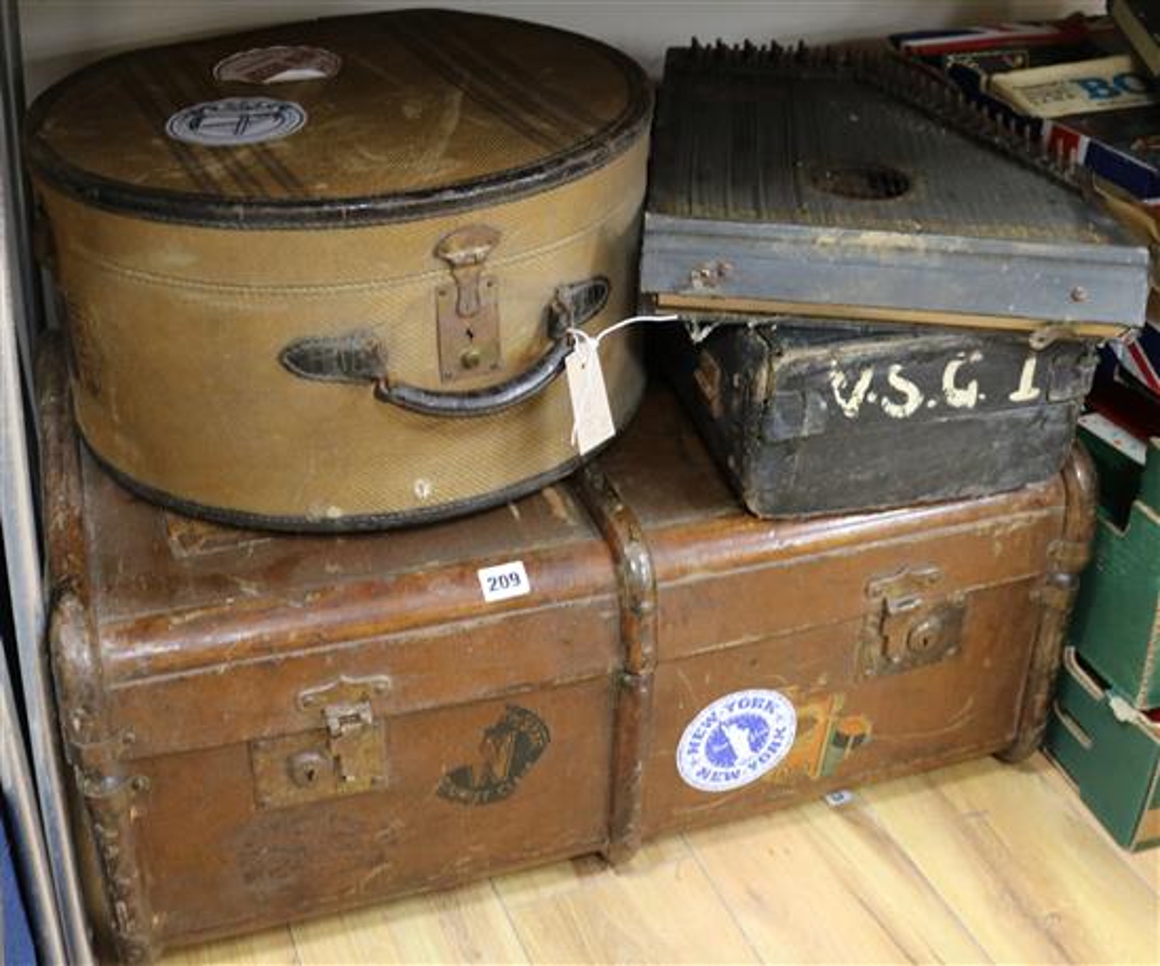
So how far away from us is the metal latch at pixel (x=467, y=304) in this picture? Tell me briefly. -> I'd estimate 5.6 feet.
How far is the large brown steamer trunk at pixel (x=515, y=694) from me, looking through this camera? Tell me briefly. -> 5.9 feet, roughly.
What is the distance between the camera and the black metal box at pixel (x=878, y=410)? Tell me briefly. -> About 5.9 feet from the camera.
